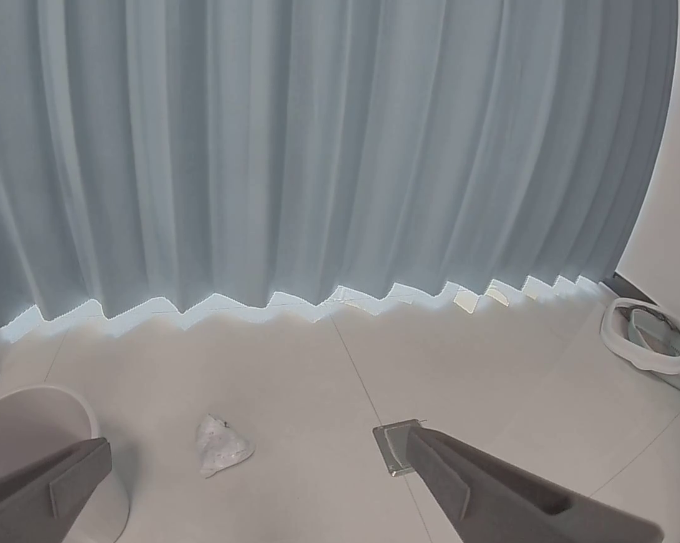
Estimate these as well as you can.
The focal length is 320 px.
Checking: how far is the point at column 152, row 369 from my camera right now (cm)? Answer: ~66.6 centimeters
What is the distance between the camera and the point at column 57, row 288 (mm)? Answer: ~660 millimeters
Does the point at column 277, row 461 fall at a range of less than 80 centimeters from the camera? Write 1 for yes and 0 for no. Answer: 1
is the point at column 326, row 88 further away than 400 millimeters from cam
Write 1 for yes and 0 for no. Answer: 1
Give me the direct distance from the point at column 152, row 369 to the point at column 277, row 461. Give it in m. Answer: ~0.381 meters
